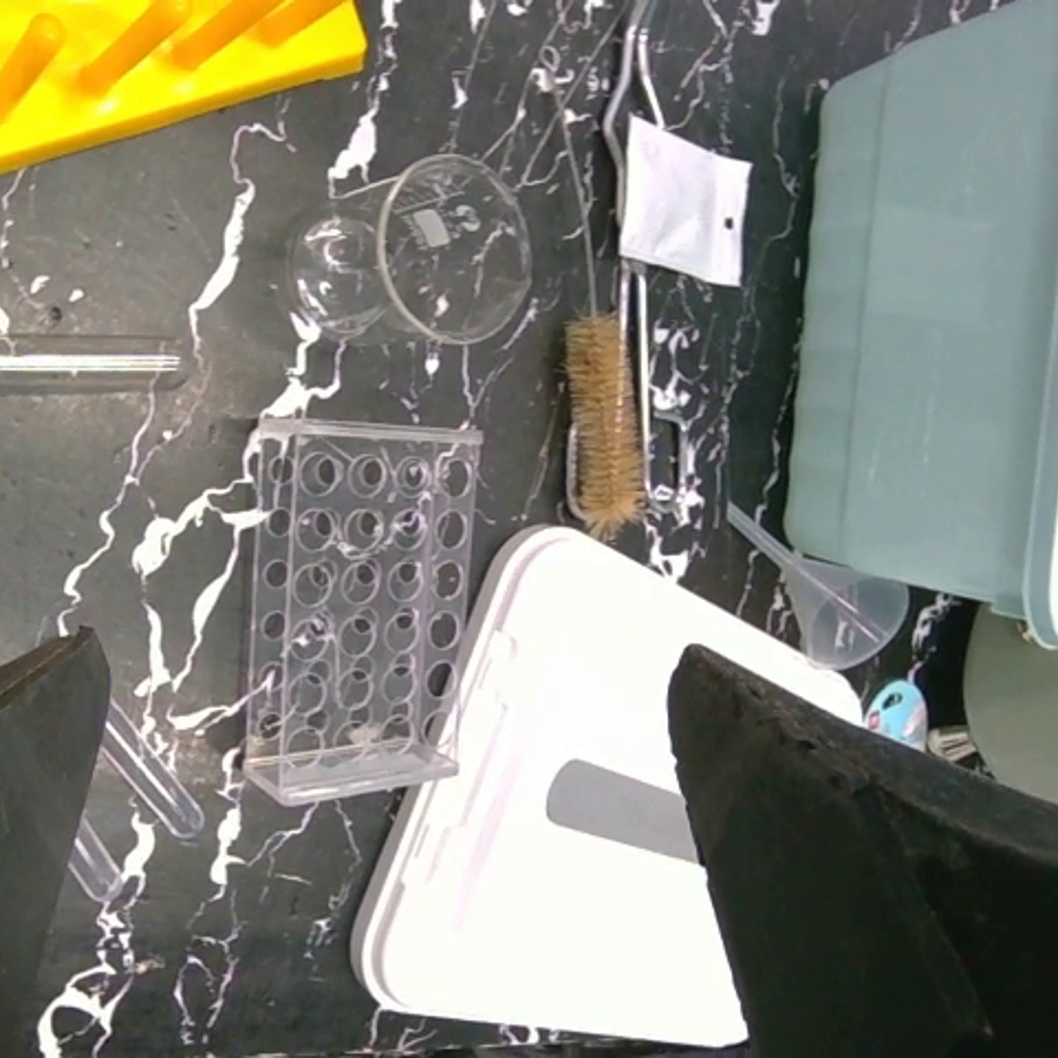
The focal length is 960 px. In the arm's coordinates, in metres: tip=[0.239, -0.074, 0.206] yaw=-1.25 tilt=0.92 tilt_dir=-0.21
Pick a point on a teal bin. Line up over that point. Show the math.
Teal bin: pixel (1056, 166)
Spot straight below the gripper: (58, 529)
Offset right in the picture: about 0.355 m
Offset up in the picture: about 0.138 m
Picture right, in the arm's axes = (cos(yaw), sin(yaw)) = (cos(-1.25), sin(-1.25)) = (0.315, -0.949)
Picture up, in the arm's axes = (-sin(yaw), cos(yaw)) = (0.949, 0.315)
Move = offset right * picture right + offset up * picture up = 0.355 * (0.315, -0.949) + 0.138 * (0.949, 0.315) = (0.243, -0.293) m
New position = tip + move = (0.239, -0.074) + (0.243, -0.293) = (0.482, -0.367) m
Distance to move = sqrt(0.243^2 + (-0.293)^2) = 0.381 m
Lined up to begin with (within 0.02 m)? 0.381 >= 0.02, so no
